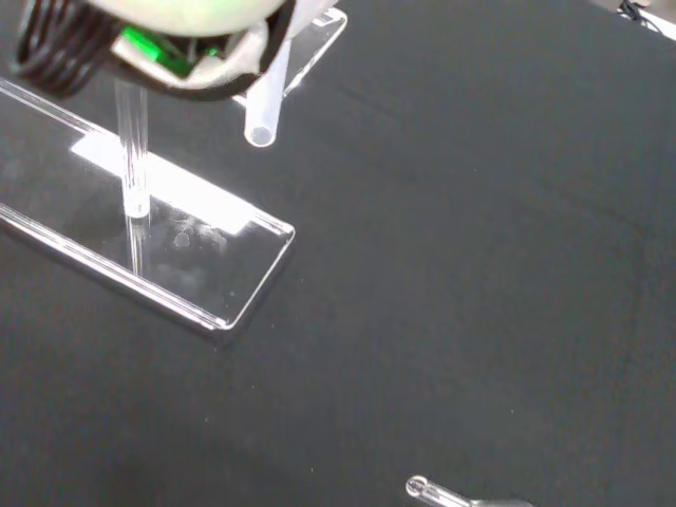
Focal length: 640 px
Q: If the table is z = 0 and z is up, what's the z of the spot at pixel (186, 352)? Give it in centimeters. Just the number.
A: 0.0
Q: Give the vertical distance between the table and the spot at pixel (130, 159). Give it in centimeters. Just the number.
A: 6.0
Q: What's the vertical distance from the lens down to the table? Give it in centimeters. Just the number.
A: 36.8
